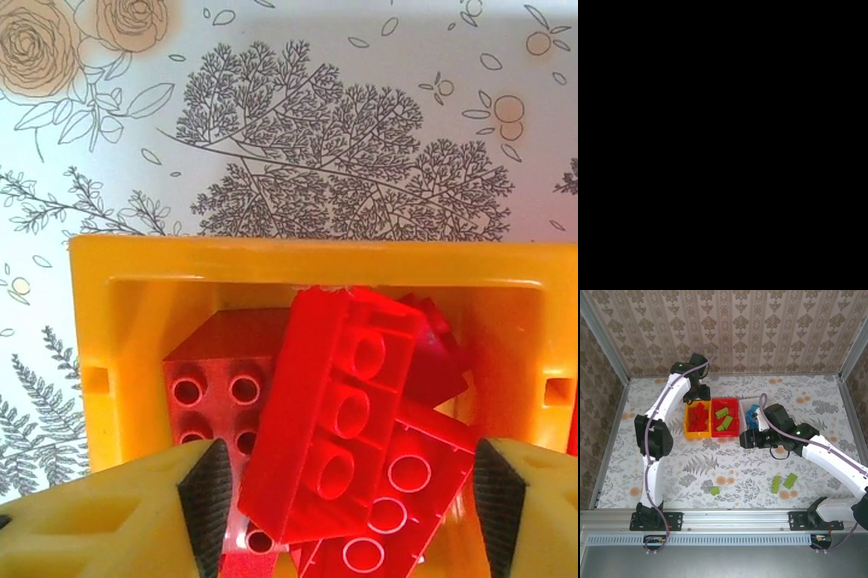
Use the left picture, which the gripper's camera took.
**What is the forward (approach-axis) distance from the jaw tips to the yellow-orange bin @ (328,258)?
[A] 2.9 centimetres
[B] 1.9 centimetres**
[A]

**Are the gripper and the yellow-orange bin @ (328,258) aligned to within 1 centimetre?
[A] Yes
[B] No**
[B]

